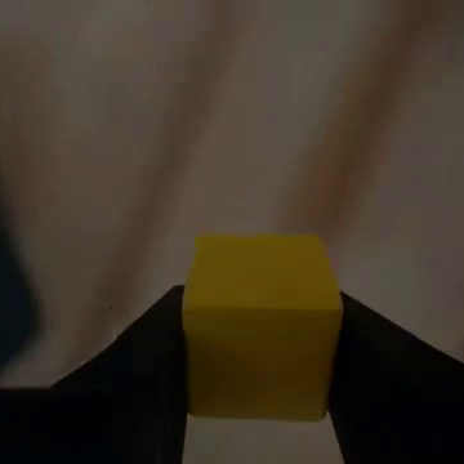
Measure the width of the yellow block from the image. 2.9 cm
